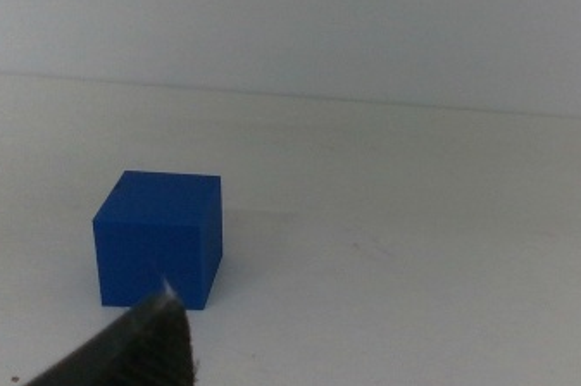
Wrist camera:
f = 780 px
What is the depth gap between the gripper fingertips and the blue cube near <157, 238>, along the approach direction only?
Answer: 23.0 cm
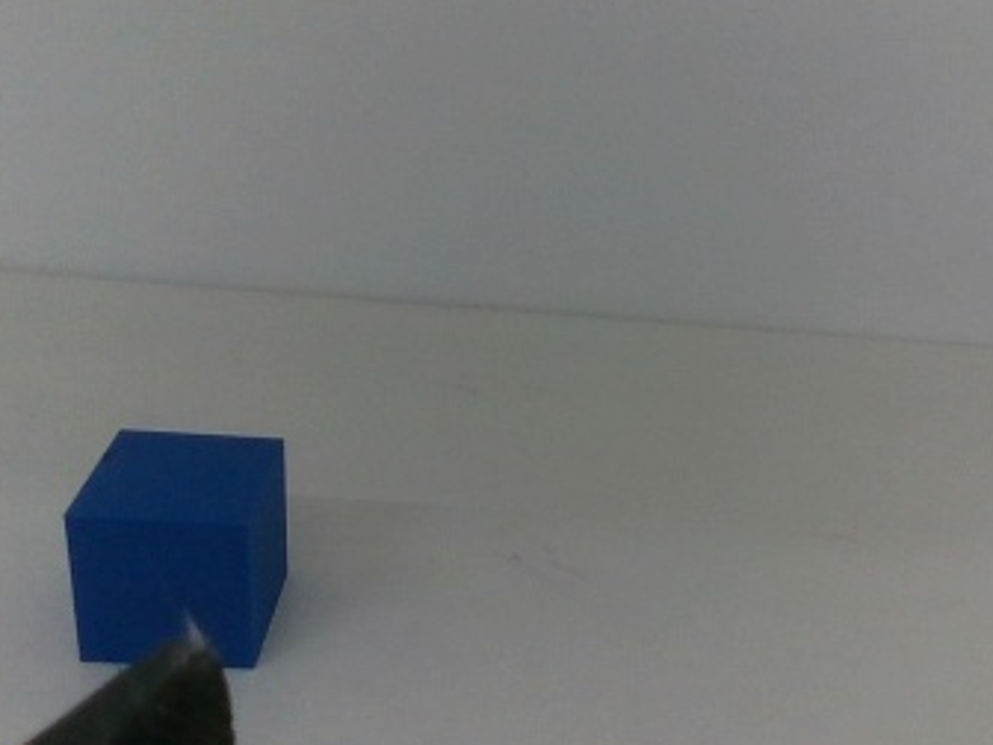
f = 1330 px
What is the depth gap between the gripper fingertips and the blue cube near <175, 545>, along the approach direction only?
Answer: 23.0 cm
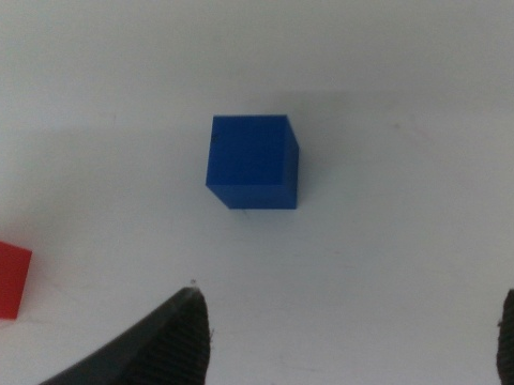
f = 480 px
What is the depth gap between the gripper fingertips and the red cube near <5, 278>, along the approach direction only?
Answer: 18.4 cm
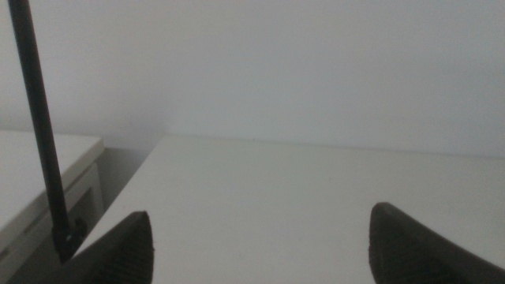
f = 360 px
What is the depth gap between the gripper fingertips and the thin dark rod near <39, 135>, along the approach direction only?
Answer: 28.0 cm
